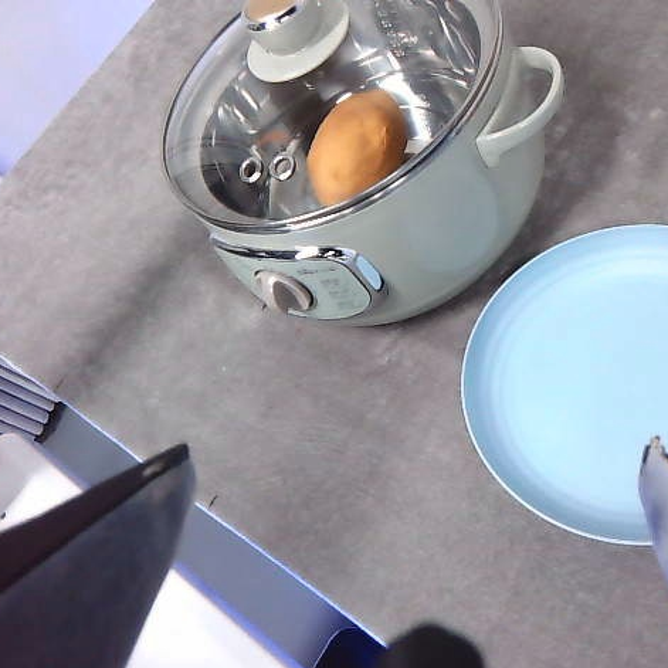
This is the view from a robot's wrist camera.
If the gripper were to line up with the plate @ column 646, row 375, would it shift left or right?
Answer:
right
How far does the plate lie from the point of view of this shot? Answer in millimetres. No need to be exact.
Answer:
about 386 millimeters
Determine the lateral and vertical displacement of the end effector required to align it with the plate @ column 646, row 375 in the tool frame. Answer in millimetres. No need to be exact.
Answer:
137 millimeters to the right / 88 millimeters down
